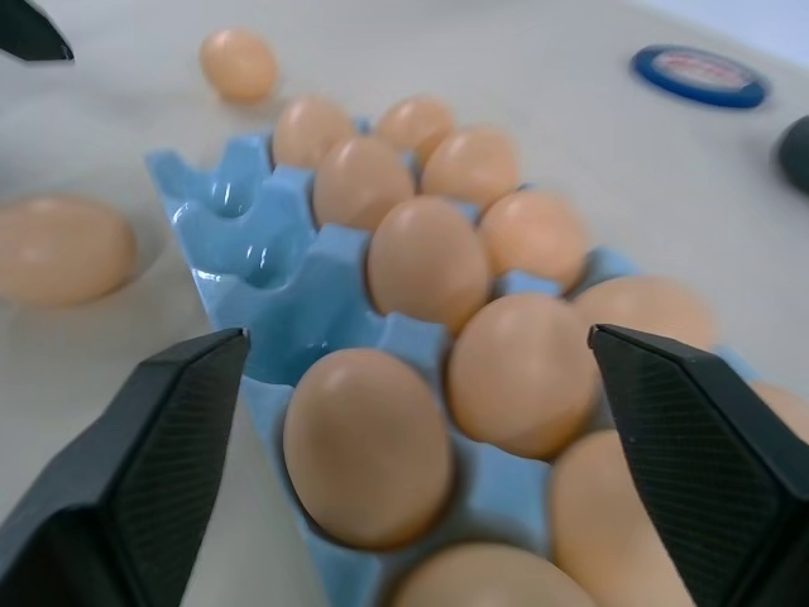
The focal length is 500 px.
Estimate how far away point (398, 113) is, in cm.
23.7
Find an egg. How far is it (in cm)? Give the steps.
Position in the image: (367, 441)
Opposite edges: (367, 349), (367, 548)
Apparent size = 548 − 349 = 199 px
Actual size ≈ 4.6 cm
Distance from the camera = focal length × actual size ÷ apparent size = 500 × 4.6 ÷ 199 = 11.6 cm
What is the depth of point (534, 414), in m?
0.129
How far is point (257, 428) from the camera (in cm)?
12.5
